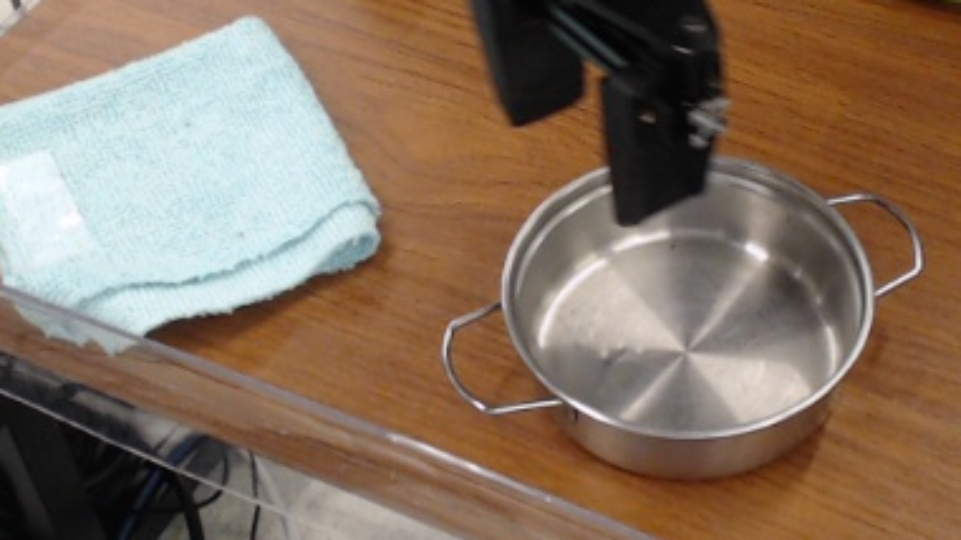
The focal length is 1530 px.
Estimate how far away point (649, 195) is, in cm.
37.9
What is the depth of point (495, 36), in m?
0.410
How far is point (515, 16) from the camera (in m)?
0.410
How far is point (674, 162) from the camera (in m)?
0.387
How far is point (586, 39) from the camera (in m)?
0.384
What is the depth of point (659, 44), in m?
0.358
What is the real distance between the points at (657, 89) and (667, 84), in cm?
0.3
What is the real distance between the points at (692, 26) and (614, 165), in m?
0.051
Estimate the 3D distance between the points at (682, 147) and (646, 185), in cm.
1.7
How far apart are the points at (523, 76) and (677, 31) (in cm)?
9.0
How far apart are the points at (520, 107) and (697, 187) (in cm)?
6.1
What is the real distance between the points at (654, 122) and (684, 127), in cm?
0.8
